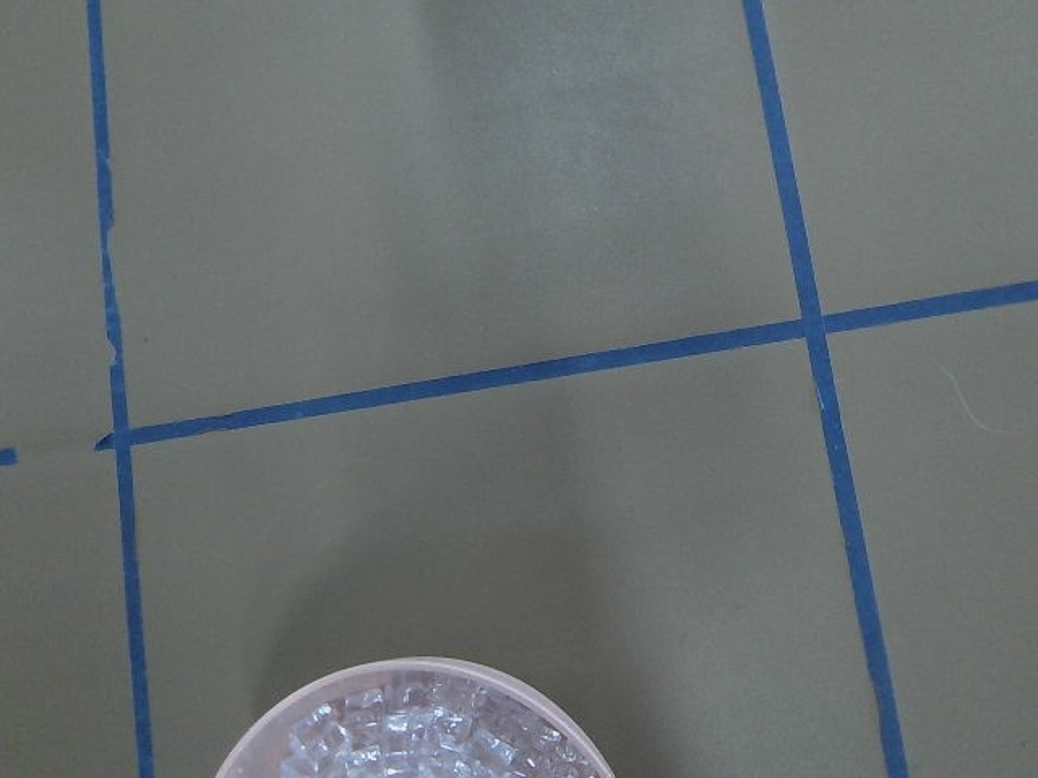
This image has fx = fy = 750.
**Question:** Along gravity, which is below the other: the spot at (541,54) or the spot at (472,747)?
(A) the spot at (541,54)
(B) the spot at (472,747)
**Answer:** A

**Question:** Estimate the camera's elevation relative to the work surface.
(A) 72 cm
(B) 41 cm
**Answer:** B

